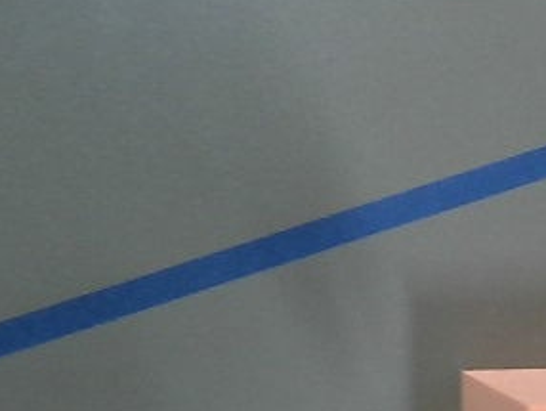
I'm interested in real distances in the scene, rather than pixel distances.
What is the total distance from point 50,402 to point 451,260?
0.426 feet

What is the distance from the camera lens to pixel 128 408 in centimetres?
26.6

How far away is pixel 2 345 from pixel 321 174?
0.11 m

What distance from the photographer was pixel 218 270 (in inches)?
10.64

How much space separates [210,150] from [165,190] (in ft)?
0.06

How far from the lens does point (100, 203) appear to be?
10.62 inches

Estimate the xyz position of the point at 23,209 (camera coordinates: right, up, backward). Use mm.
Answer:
(-74, -1, -269)

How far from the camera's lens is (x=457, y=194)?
0.904ft

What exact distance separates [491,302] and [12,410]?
15.0cm

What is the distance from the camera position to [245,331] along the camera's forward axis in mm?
269

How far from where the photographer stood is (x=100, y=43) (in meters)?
0.27

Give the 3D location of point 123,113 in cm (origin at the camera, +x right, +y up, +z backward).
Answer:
(-4.5, 2.8, -27.2)

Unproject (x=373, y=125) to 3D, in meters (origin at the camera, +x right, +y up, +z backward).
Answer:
(0.031, 0.025, -0.275)

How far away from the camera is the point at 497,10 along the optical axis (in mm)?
280

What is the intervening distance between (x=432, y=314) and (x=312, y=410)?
0.05 meters

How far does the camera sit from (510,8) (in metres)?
0.28

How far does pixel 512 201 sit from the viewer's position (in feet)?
0.91
